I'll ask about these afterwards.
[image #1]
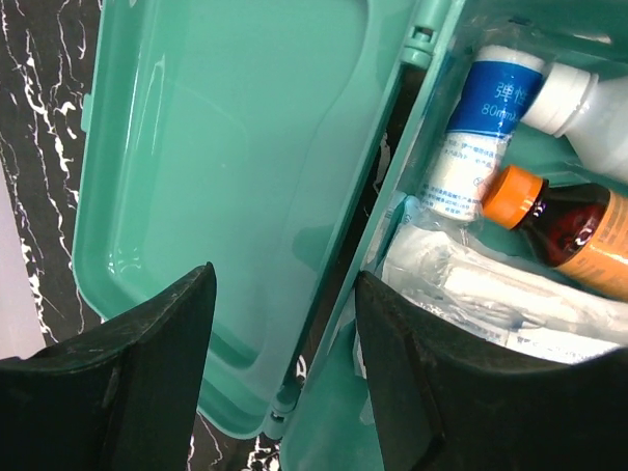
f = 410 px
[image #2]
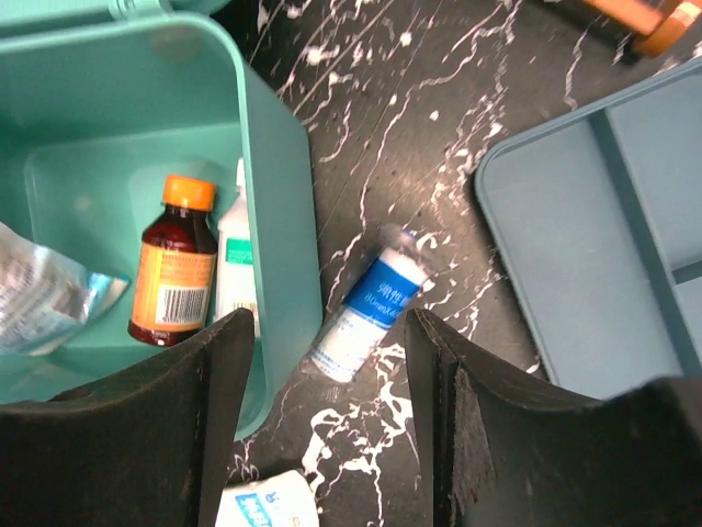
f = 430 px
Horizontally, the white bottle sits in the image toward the left.
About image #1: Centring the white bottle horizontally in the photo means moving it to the left.
